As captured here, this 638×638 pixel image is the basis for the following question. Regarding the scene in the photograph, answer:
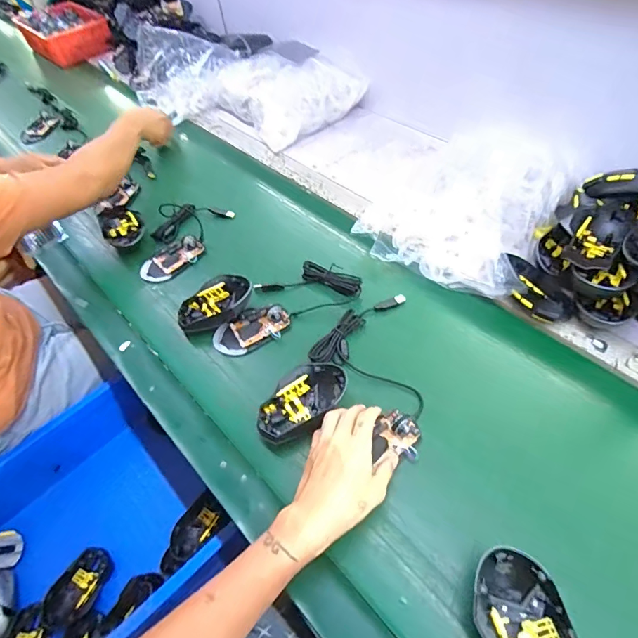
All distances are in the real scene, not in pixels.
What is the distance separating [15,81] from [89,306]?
101.6 cm

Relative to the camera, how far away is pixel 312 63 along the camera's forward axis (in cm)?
88.5

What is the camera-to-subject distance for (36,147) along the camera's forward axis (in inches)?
39.75

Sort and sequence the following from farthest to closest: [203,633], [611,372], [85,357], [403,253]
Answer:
[85,357], [403,253], [611,372], [203,633]

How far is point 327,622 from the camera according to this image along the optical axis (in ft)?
1.294

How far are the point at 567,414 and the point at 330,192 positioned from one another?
0.530 metres

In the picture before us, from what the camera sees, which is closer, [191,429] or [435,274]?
[191,429]

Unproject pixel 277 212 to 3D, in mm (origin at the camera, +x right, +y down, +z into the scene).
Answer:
(-74, -192, 752)

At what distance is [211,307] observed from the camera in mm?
621

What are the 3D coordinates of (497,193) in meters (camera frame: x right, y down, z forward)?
(0.288, -0.202, 0.671)

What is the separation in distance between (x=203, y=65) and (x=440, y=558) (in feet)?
3.522

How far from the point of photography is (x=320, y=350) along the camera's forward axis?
0.564 m

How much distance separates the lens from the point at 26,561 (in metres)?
0.743

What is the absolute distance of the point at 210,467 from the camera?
0.488 metres

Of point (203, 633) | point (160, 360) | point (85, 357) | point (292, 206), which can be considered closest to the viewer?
point (203, 633)

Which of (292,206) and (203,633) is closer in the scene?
(203,633)

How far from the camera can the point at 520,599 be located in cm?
38.5

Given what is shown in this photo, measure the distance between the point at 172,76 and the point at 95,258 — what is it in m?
0.534

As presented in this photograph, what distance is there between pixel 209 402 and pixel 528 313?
0.449m

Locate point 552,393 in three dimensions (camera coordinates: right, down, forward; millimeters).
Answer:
(290, 92, 517)

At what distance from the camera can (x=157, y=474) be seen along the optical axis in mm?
845

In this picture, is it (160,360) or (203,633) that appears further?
(160,360)

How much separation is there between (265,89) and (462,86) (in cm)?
39.8
